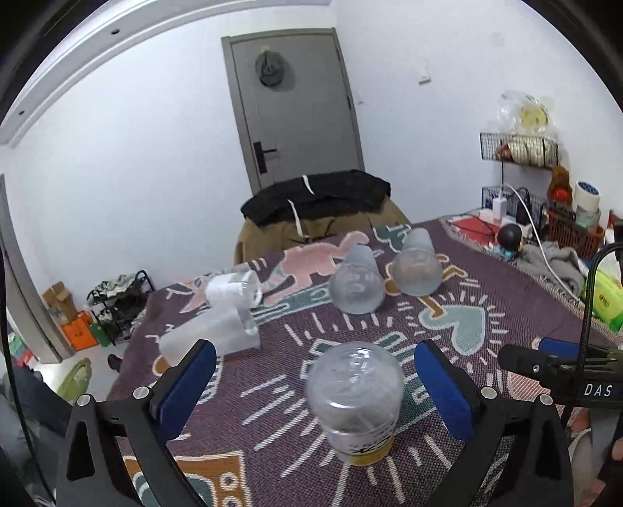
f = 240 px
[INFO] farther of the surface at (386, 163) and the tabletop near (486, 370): the surface at (386, 163)
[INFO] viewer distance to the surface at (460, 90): 0.634m
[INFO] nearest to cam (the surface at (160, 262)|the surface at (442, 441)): the surface at (442, 441)
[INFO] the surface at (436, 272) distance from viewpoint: 0.347m
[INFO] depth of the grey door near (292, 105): 1.404m
